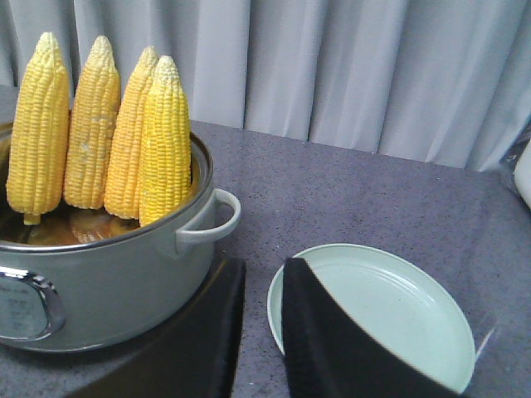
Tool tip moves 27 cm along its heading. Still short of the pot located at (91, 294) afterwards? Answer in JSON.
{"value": false}
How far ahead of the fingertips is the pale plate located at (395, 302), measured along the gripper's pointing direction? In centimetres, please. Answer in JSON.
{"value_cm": 26.8}
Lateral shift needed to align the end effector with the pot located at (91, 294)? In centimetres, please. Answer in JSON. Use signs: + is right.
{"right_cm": -12.9}
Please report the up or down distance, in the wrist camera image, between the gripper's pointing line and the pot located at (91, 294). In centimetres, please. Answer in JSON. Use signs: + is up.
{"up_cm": -11.6}
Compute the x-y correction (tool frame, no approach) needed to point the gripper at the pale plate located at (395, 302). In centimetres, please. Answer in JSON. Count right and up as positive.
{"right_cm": 14.3, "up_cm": -20.6}
